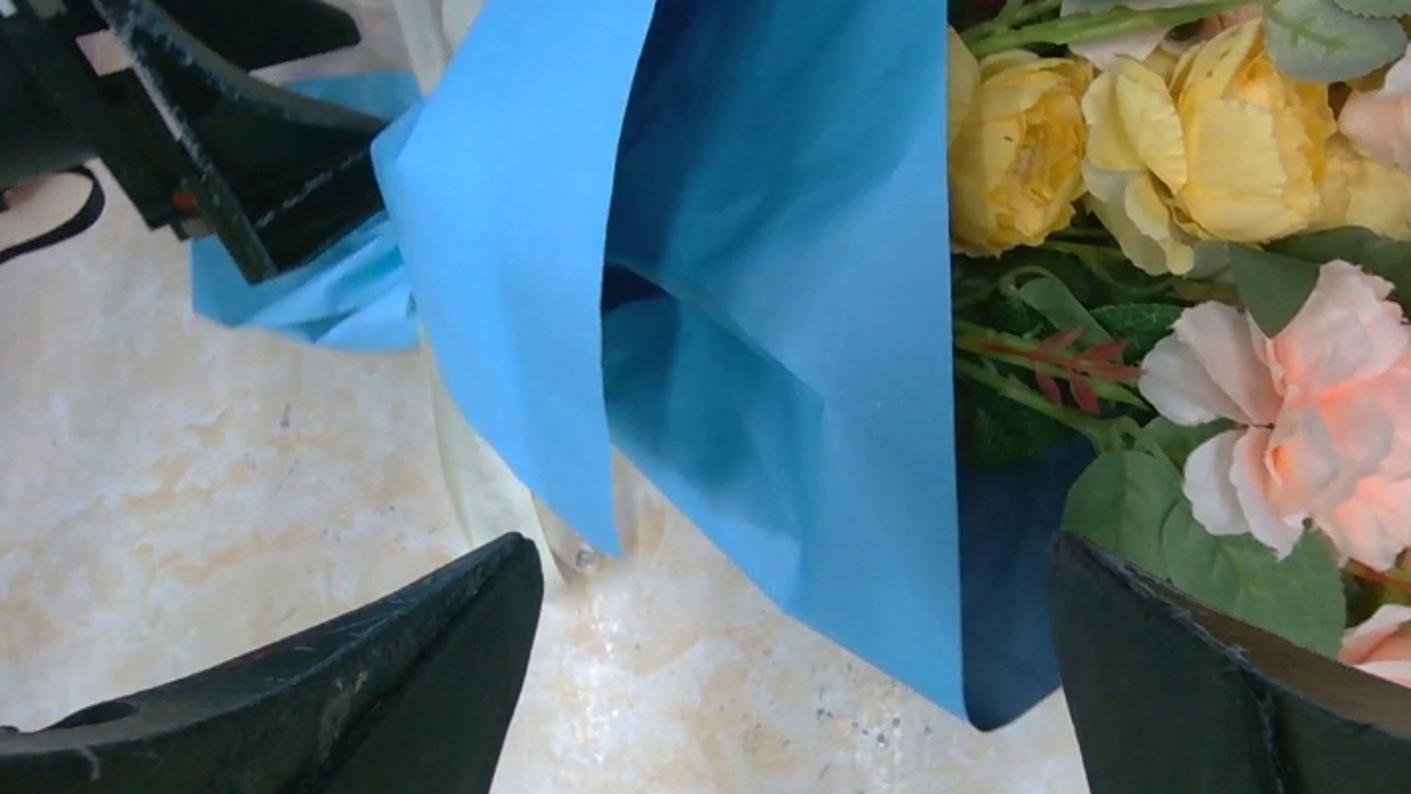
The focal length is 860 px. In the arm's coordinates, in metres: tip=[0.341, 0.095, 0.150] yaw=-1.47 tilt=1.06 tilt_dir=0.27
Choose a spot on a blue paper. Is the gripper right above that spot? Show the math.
Blue paper: at (338, 304)
Going straight down, the gripper lands at: (919, 561)
Error right in the picture ~ -0.214 m
Error up in the picture ~ 0.096 m
Picture right, in the arm's axes = (cos(yaw), sin(yaw)) = (cos(-1.47), sin(-1.47)) = (0.101, -0.995)
Picture up, in the arm's axes = (-sin(yaw), cos(yaw)) = (0.995, 0.101)
Move = error right * picture right + error up * picture up = -0.214 * (0.101, -0.995) + 0.096 * (0.995, 0.101) = (0.074, 0.223) m
Goal = tip + move = (0.341, 0.095) + (0.074, 0.223) = (0.415, 0.318) m
Distance to move = sqrt(0.074**2 + 0.223**2) = 0.235 m
Lined up (within 0.02 m)? 0.235 >= 0.02, so no
